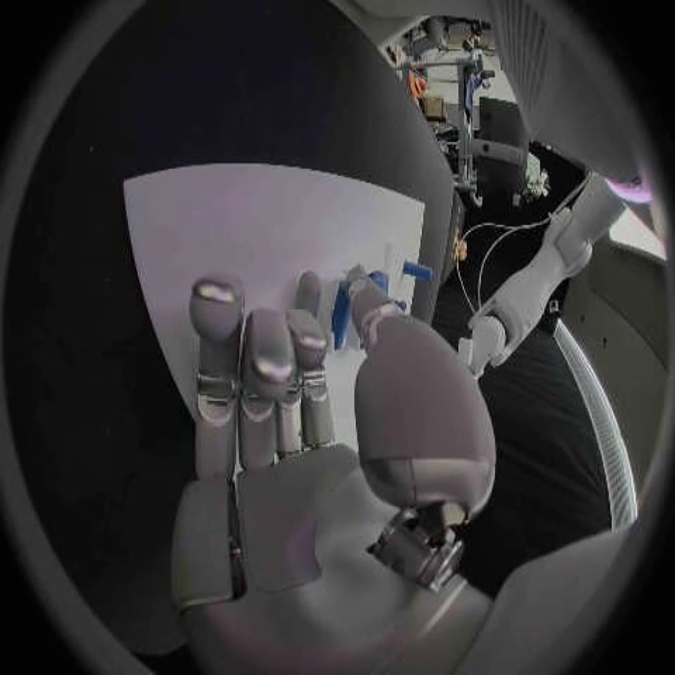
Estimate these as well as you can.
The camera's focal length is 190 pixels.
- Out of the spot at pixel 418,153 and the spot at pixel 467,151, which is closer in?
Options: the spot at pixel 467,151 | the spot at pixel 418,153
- the spot at pixel 418,153
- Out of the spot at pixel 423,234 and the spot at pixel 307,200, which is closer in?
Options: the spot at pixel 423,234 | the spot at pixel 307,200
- the spot at pixel 307,200
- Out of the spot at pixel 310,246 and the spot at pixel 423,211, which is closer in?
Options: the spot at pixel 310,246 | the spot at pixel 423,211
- the spot at pixel 310,246
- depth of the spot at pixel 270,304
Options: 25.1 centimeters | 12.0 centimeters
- 12.0 centimeters
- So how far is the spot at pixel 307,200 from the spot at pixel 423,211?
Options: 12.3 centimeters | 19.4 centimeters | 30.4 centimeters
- 30.4 centimeters
